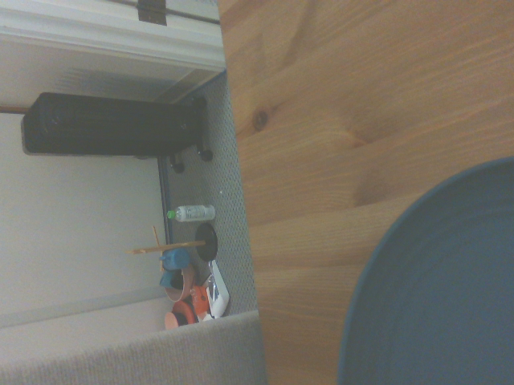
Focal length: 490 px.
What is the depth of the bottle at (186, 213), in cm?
163.7
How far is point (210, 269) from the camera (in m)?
1.529
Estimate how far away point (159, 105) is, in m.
1.509
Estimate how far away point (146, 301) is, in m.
1.667
